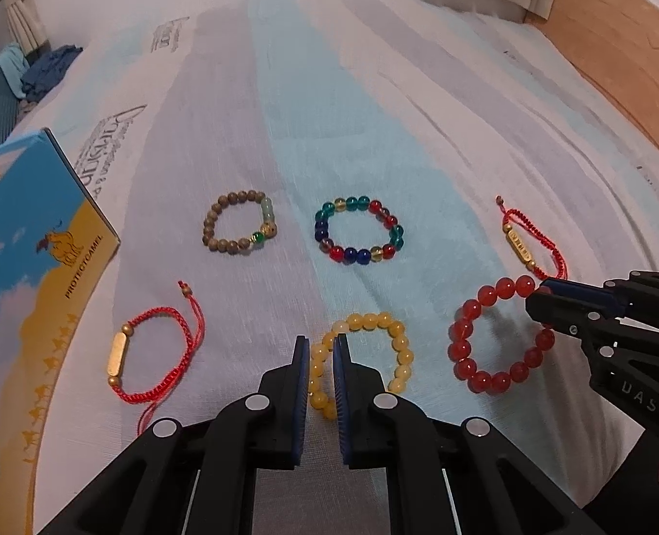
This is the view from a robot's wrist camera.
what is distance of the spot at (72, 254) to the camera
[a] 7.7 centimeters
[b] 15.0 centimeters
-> [b]
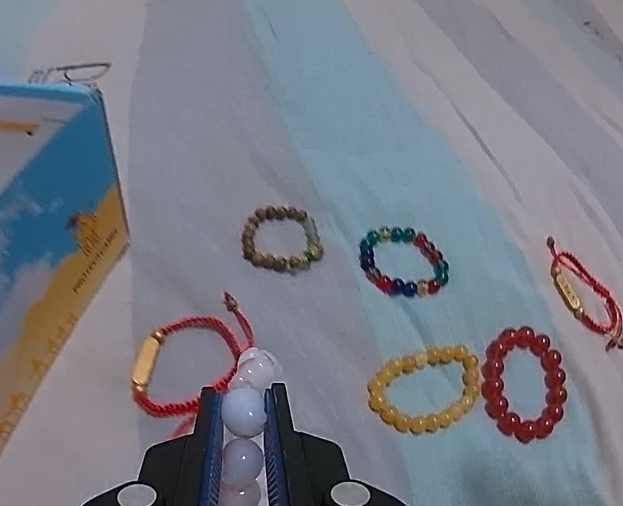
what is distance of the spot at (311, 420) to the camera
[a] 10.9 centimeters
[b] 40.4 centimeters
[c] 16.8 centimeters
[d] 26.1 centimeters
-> [d]
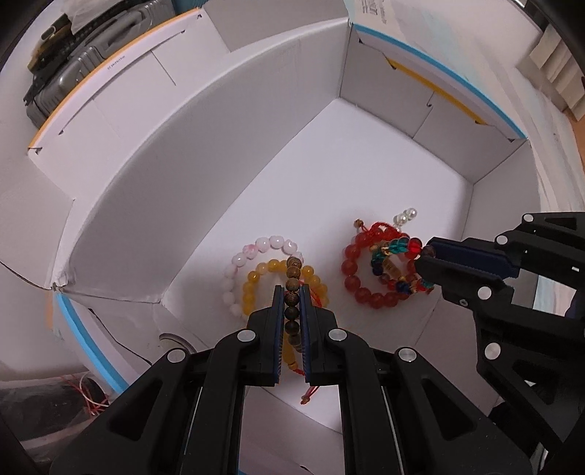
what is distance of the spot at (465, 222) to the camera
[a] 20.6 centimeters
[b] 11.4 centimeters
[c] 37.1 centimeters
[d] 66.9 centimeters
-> [a]
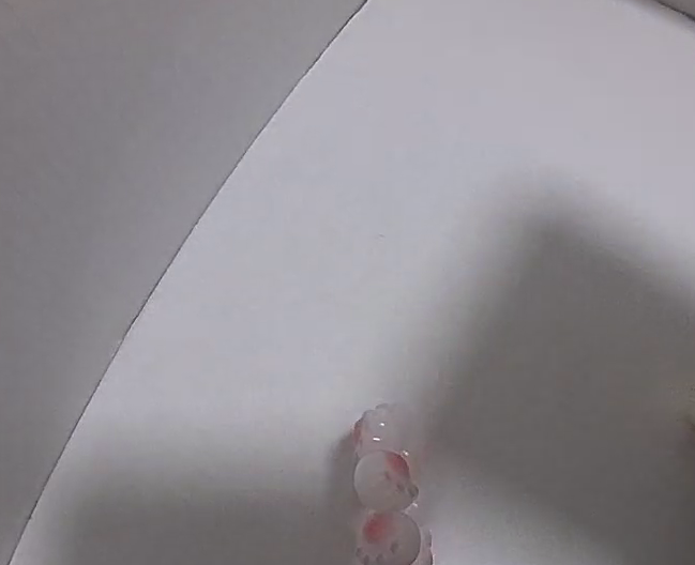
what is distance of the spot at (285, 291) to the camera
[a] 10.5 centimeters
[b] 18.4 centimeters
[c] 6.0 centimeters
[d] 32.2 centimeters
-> [b]
